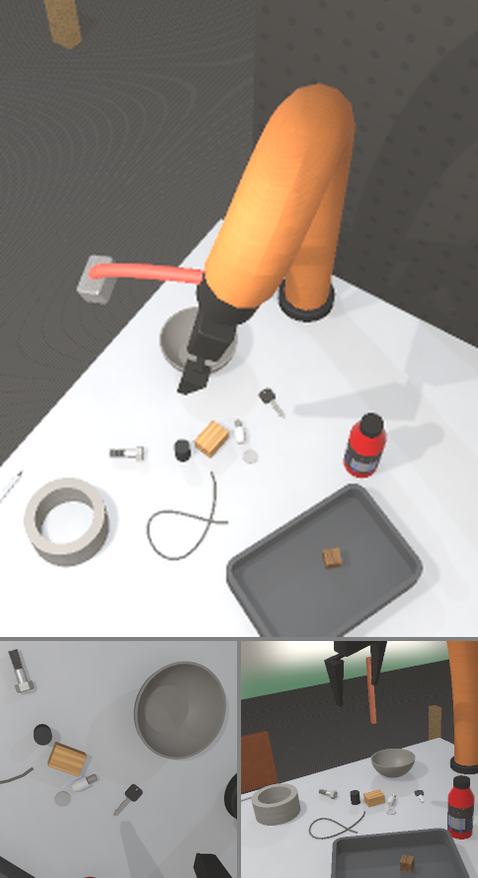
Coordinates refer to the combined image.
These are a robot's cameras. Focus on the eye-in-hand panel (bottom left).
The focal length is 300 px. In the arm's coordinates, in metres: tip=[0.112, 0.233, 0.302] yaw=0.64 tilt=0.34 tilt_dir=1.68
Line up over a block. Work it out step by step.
Block: pixel (66, 759)
Going straight down, the gripper lands at: (58, 751)
Gap right in the picture ≈ 0.010 m
Gap up in the picture ≈ -0.010 m
Picture right, in the arm's axes = (cos(yaw), sin(yaw)) = (cos(0.64), sin(0.64)) = (0.802, 0.597)
Picture up, in the arm's axes = (-sin(yaw), cos(yaw)) = (-0.597, 0.802)
Move = gap right × picture right + gap up × picture up = 0.010 × (0.802, 0.597) + (-0.010) × (-0.597, 0.802) = (0.014, -0.002) m
Goal = tip + move = (0.112, 0.233) + (0.014, -0.002) = (0.126, 0.231) m
Distance to move = √(0.014² + (-0.002)²) = 0.014 m
Already lined up (within 0.02 m)? 0.014 < 0.02, so yes
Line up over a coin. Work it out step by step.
Coin: pixel (62, 798)
Going straight down, the gripper lands at: (58, 751)
Gap right in the picture ≈ 0.003 m
Gap up in the picture ≈ -0.070 m
Picture right, in the arm's axes = (cos(yaw), sin(yaw)) = (cos(0.64), sin(0.64)) = (0.802, 0.597)
Picture up, in the arm's axes = (-sin(yaw), cos(yaw)) = (-0.597, 0.802)
Move = gap right × picture right + gap up × picture up = 0.003 × (0.802, 0.597) + (-0.070) × (-0.597, 0.802) = (0.044, -0.054) m
Goal = tip + move = (0.112, 0.233) + (0.044, -0.054) = (0.156, 0.179) m
Distance to move = √(0.044² + (-0.054)²) = 0.070 m
Already lined up (within 0.02 m)? 0.070 ≥ 0.02, so no
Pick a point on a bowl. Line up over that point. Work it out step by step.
Bowl: pixel (179, 710)
Going straight down, the gripper lands at: (58, 751)
Gap right in the picture ≈ 0.167 m
Gap up in the picture ≈ 0.043 m
Picture right, in the arm's axes = (cos(yaw), sin(yaw)) = (cos(0.64), sin(0.64)) = (0.802, 0.597)
Picture up, in the arm's axes = (-sin(yaw), cos(yaw)) = (-0.597, 0.802)
Move = gap right × picture right + gap up × picture up = 0.167 × (0.802, 0.597) + 0.043 × (-0.597, 0.802) = (0.108, 0.134) m
Goal = tip + move = (0.112, 0.233) + (0.108, 0.134) = (0.220, 0.367) m
Distance to move = √(0.108² + 0.134²) = 0.172 m
Already lined up (within 0.02 m)? 0.172 ≥ 0.02, so no
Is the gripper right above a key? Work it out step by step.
Key: pixel (130, 796)
Going straight down, the gripper lands at: (58, 751)
Gap right in the picture ≈ 0.100 m
Gap up in the picture ≈ -0.075 m
Picture right, in the arm's axes = (cos(yaw), sin(yaw)) = (cos(0.64), sin(0.64)) = (0.802, 0.597)
Picture up, in the arm's axes = (-sin(yaw), cos(yaw)) = (-0.597, 0.802)
Move = gap right × picture right + gap up × picture up = 0.100 × (0.802, 0.597) + (-0.075) × (-0.597, 0.802) = (0.125, 0.000) m
Goal = tip + move = (0.112, 0.233) + (0.125, 0.000) = (0.237, 0.233) m
Distance to move = √(0.125² + 0.000²) = 0.125 m
Lined up (within 0.02 m)? 0.125 ≥ 0.02, so no
